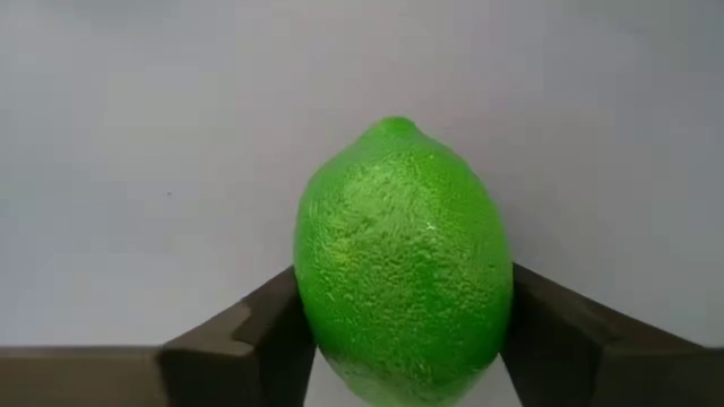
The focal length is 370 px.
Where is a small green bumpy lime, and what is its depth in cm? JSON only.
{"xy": [403, 266], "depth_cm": 7.3}
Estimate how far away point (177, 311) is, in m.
0.13
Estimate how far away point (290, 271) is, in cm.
8.9
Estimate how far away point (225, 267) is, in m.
0.13
